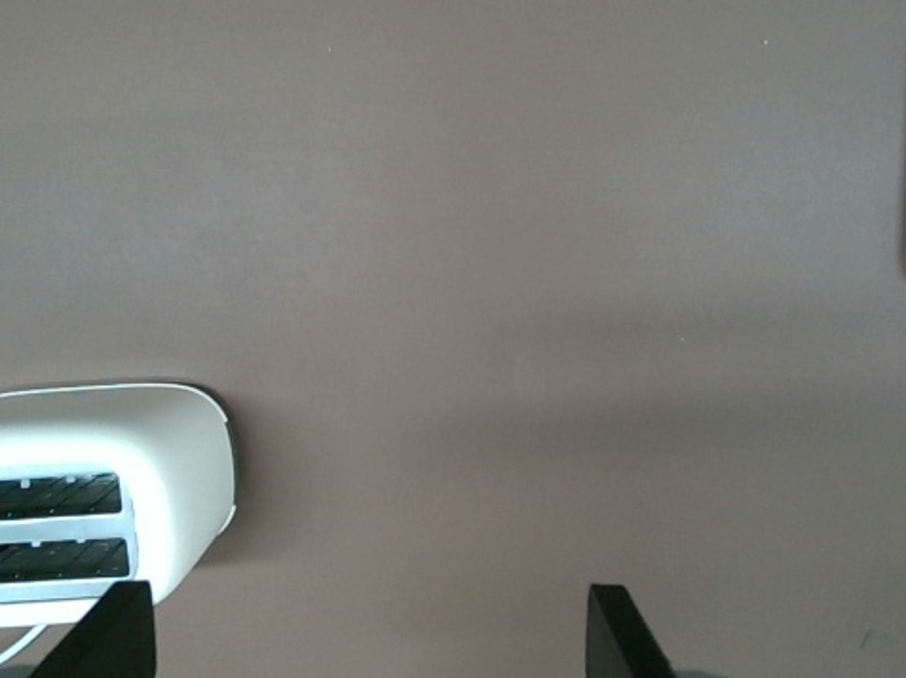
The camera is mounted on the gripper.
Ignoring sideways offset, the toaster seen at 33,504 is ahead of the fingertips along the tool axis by 30.5 centimeters.
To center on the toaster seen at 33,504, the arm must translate left.
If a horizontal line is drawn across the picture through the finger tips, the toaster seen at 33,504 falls above it.
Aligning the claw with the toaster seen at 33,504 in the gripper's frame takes 23.8 centimeters left and 6.5 centimeters down.
